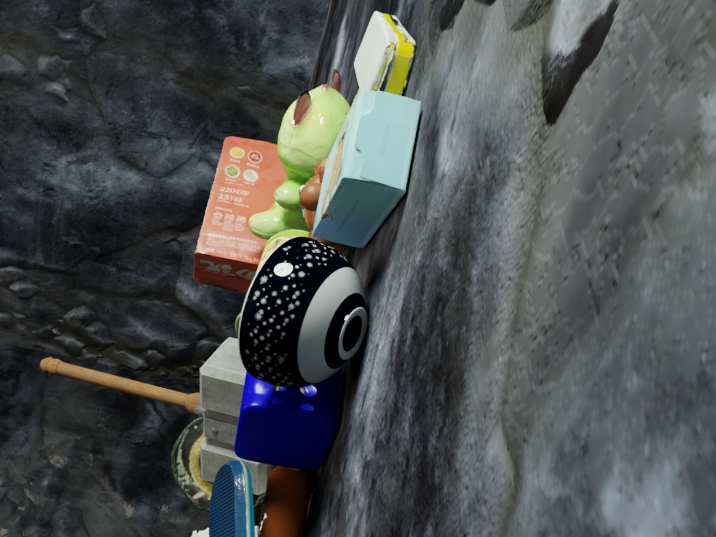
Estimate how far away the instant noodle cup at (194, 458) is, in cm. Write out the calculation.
Edge pixels: (173, 444), (262, 508)
True span across the view ≈ 14.4 cm
Apparent span = sqrt((262 - 173)^2 + (508 - 444)^2) = 110 px
Focal length ≈ 920 px
Depth = focal length * true span / apparent span = 920 * 14.4 / 110 = 120.4 cm
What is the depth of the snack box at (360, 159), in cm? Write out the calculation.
Edge pixels: (384, 91), (352, 247)
True span across the view ≈ 13.1 cm
Apparent span = sqrt((384 - 352)^2 + (247 - 91)^2) = 159 px
Depth = focal length * true span / apparent span = 920 * 13.1 / 159 = 75.8 cm
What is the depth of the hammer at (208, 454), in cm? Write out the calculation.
Edge pixels: (41, 370), (244, 370)
True span across the view ≈ 24.3 cm
Apparent span = 244 - 41 = 203 px
Depth = focal length * true span / apparent span = 920 * 24.3 / 203 = 110.1 cm
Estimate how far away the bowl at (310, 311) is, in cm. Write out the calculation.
Edge pixels: (303, 236), (303, 386)
True span across the view ≈ 11.7 cm
Apparent span = 386 - 236 = 150 px
Depth = focal length * true span / apparent span = 920 * 11.7 / 150 = 71.8 cm
